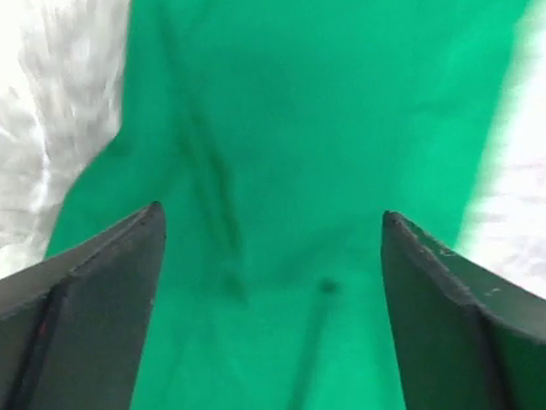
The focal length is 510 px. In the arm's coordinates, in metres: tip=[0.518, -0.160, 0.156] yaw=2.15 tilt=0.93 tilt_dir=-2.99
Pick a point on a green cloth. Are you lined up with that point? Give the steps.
Green cloth: pixel (315, 71)
Going straight down, the gripper lands at: (167, 182)
Error right in the image ≈ 0.080 m
Error up in the image ≈ 0.058 m
Image right, in the arm's axes = (cos(yaw), sin(yaw)) = (cos(2.15), sin(2.15)) = (-0.547, 0.837)
Image up, in the arm's axes = (-sin(yaw), cos(yaw)) = (-0.837, -0.547)
Move = error right · image right + error up · image up = 0.080 · (-0.547, 0.837) + 0.058 · (-0.837, -0.547) = (-0.092, 0.035) m
Target = tip + move = (0.518, -0.160) + (-0.092, 0.035) = (0.426, -0.125) m
Distance to move = √((-0.092)² + 0.035²) = 0.098 m
Lined up (within 0.02 m)? 0.098 ≥ 0.02, so no
